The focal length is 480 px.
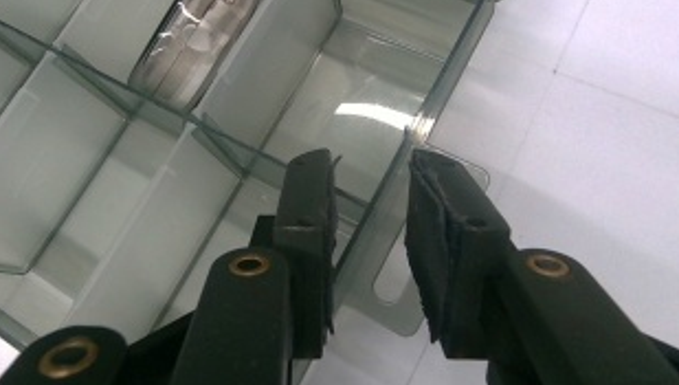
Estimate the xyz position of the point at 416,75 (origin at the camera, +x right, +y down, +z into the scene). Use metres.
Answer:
(0.025, -0.038, 0.154)

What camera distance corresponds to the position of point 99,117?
0.151m

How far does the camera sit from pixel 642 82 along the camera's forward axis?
144 millimetres

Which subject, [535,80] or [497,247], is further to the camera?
[535,80]

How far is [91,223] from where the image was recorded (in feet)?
0.510

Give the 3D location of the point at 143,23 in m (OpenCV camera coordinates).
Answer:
(-0.062, -0.054, 0.149)

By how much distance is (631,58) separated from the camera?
147mm

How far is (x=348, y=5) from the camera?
0.162 m

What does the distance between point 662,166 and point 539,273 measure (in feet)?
0.316

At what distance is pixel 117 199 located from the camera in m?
0.156

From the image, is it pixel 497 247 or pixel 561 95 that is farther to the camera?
pixel 561 95

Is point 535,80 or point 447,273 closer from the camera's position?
point 447,273

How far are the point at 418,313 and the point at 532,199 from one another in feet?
0.154

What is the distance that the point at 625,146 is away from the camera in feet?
0.460

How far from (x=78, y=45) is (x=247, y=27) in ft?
0.169

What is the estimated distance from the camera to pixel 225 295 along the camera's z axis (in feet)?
0.206

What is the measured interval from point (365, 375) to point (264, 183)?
0.063 meters
